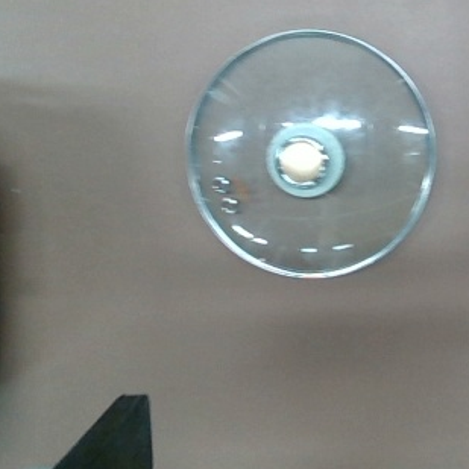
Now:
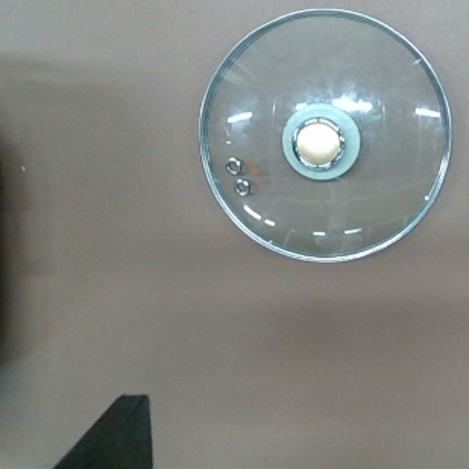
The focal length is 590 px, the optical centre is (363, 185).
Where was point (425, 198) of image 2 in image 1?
[411, 213]
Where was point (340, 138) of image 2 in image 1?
[324, 156]
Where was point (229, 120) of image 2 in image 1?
[217, 140]
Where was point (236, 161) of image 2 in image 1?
[223, 180]
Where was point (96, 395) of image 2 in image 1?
[90, 412]
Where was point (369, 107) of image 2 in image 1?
[353, 124]
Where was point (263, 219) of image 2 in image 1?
[253, 237]
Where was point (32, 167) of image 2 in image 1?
[25, 189]
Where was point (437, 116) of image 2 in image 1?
[421, 132]
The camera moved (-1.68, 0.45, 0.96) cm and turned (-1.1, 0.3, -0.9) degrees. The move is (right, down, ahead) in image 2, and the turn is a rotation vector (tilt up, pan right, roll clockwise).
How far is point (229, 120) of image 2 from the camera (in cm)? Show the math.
In image 1: (217, 140)
Lens distortion: small
Without the rotation = (217, 140) rotated by (1.1, -0.3, 0.9) degrees = (214, 126)
Parallax in x = 214 - 229 = -15 px
Pixels from centre = 214 - 363 = -149 px
Depth = (focal length * move right - pixels from centre * move ahead) / parallax = (590 * (-1.68) - (-149) * 0.96) / (-15) = (-991.2 - (-143.04)) / (-15) = -848.16 / (-15) = 56.5 cm
